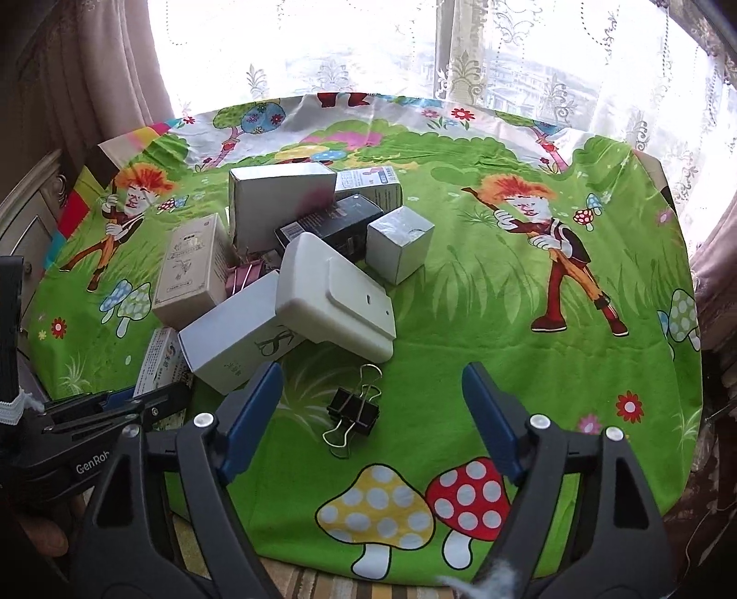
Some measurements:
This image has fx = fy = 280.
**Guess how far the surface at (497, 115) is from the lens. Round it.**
Estimated at 0.44 m.

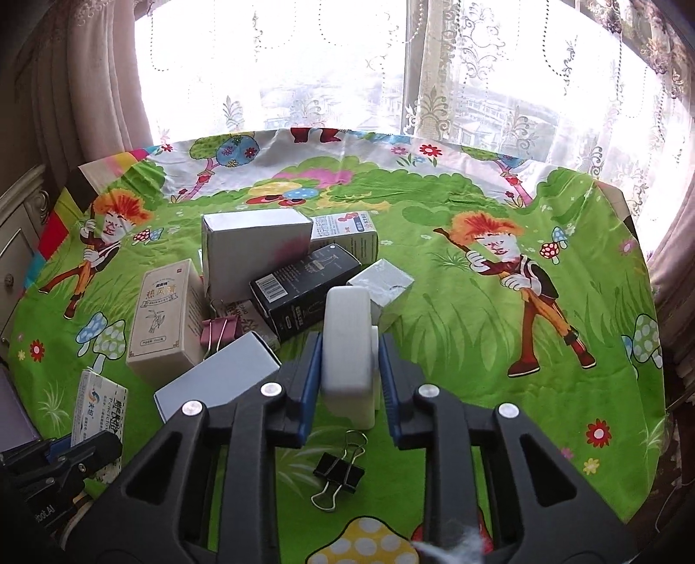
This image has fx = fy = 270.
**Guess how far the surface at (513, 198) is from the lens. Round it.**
Estimated at 0.39 m.

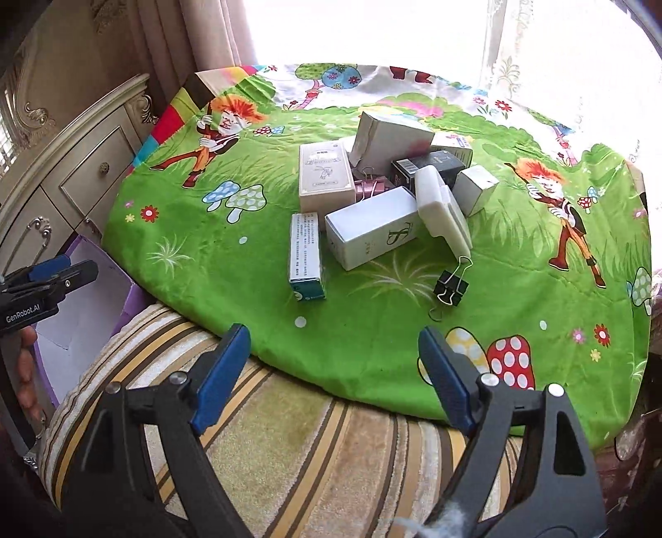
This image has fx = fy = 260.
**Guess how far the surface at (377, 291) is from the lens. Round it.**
Estimated at 0.22 m.

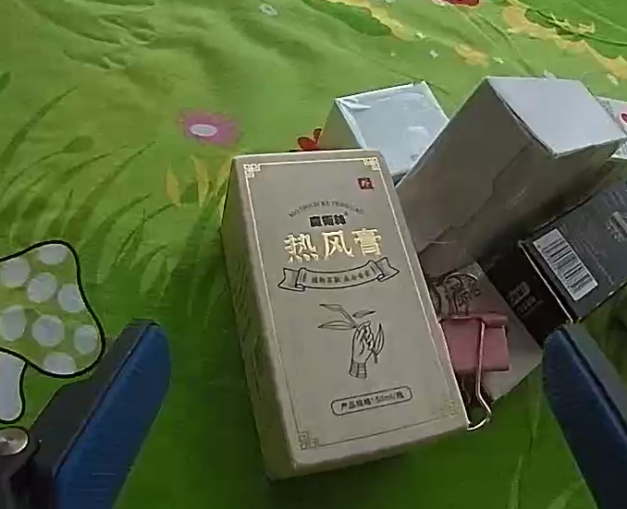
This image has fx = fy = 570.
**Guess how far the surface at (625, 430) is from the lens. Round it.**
Estimated at 0.08 m.

